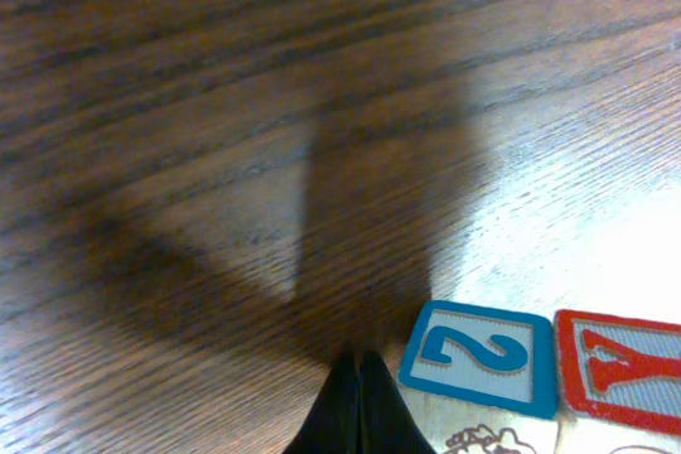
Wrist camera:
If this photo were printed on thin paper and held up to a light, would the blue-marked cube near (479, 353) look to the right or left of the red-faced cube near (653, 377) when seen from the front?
left

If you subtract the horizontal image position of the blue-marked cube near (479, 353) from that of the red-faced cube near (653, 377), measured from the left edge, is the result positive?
yes

